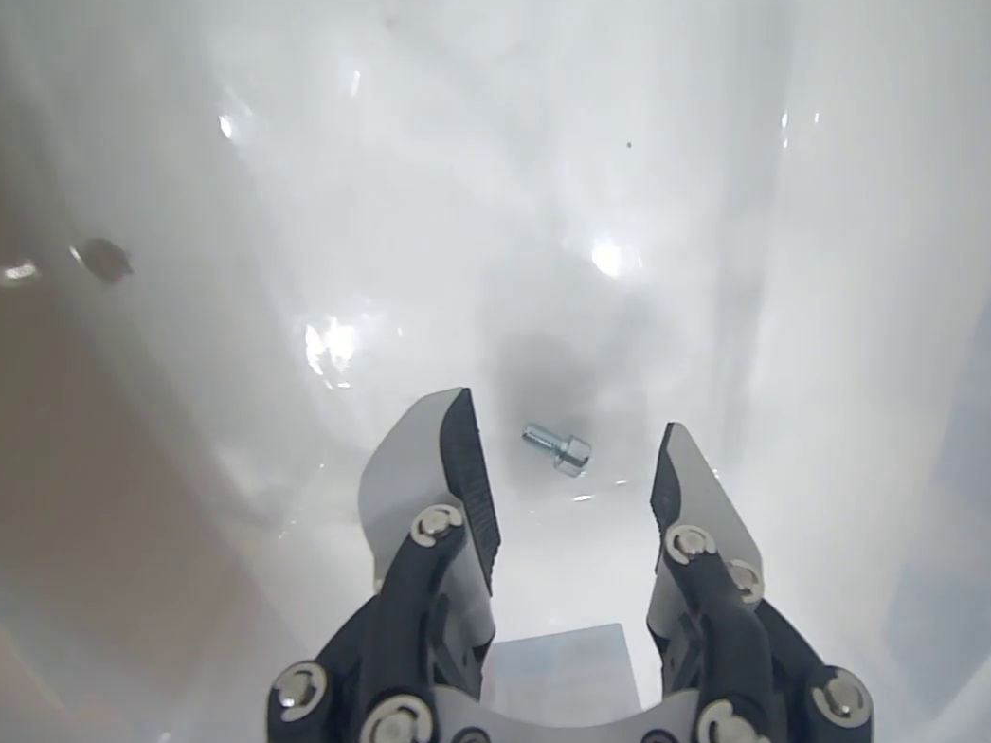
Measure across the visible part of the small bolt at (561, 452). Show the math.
Real size ≈ 2.4 cm
Opposite edges: (522, 434), (587, 464)
Size in the image = sqrt((587 - 522)^2 + (464 - 434)^2) = 72 px
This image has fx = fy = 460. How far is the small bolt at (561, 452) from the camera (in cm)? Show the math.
Distance = focal length * real size / size in the image = 460 * 2.4 / 72 = 15.3 cm
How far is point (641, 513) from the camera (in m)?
0.179
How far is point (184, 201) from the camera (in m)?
0.105
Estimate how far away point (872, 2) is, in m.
0.094
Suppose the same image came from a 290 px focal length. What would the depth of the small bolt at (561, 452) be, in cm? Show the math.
Distance = focal length * real size / size in the image = 290 * 2.4 / 72 = 9.7 cm
